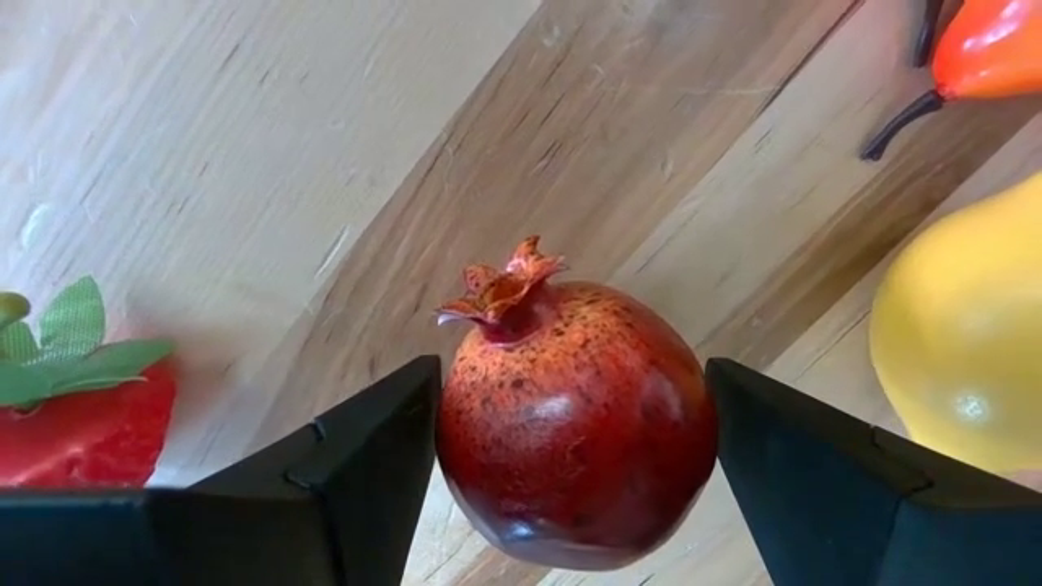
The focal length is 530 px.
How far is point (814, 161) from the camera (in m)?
0.10
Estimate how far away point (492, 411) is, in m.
0.08
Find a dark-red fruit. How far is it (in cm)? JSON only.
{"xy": [573, 427], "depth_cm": 7.4}
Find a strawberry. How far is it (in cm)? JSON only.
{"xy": [74, 409], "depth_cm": 8.8}
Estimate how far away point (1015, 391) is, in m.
0.09
